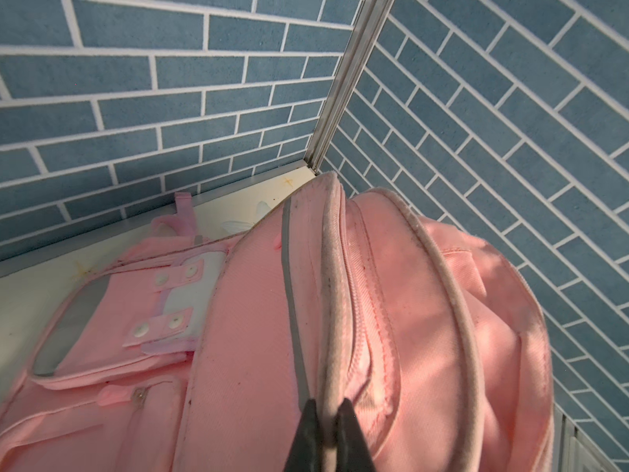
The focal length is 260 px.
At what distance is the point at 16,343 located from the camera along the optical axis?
0.965ft

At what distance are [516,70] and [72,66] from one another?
1.766 ft

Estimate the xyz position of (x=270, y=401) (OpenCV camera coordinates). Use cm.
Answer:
(-2.2, 8.0, 13.1)

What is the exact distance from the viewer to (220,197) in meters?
0.50

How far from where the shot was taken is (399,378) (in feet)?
0.37

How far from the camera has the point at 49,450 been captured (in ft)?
0.67

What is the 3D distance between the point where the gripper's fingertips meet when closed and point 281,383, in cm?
4.5

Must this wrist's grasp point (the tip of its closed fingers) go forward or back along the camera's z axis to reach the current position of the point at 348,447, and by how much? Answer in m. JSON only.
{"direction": "back", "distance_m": 0.024}

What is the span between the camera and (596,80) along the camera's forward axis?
1.117ft

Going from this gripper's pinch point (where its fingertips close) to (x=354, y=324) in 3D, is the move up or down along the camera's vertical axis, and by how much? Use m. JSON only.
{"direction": "up", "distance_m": 0.024}

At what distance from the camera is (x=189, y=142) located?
0.42 meters

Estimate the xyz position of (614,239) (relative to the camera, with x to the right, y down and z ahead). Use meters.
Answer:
(0.449, 0.005, 0.375)

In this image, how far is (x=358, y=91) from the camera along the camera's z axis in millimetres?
564

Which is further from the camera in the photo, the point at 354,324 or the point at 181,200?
the point at 181,200

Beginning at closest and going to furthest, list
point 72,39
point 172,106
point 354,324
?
point 354,324, point 72,39, point 172,106

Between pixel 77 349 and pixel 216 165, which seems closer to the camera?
pixel 77 349

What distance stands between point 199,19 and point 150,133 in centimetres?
14.1

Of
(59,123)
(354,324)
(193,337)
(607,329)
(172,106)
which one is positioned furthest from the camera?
(607,329)

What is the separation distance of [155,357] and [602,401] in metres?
0.75

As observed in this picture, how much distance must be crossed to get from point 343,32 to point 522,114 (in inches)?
12.56

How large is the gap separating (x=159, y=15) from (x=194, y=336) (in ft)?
0.97

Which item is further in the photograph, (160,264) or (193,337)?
(160,264)

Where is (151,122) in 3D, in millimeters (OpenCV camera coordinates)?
(-206, -132, 355)

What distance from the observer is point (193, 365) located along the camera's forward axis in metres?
0.21

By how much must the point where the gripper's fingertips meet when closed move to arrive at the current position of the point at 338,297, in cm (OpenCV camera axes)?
(0.6, -3.5, 1.4)

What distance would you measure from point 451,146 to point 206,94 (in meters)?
0.41

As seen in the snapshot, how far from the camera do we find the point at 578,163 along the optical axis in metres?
0.38
